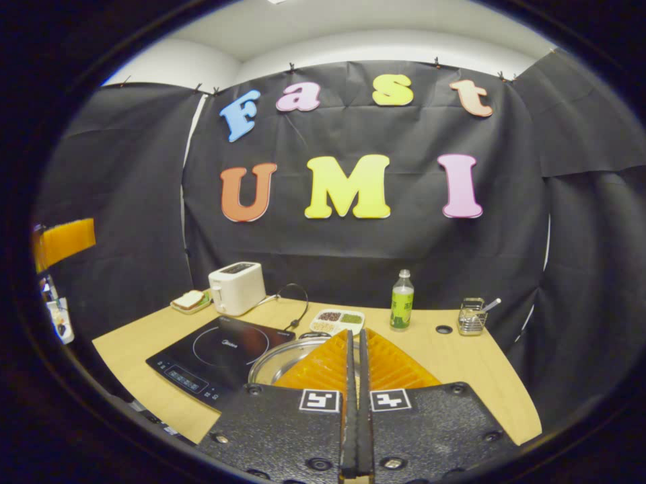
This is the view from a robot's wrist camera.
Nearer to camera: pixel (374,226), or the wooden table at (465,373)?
wooden table at (465,373)
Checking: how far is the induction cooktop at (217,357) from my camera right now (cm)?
37.5
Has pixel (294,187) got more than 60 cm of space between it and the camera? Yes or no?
Yes
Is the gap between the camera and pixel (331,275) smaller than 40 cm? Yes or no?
No
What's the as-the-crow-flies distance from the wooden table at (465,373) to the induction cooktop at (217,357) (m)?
0.558
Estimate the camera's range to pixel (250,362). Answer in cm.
37.6
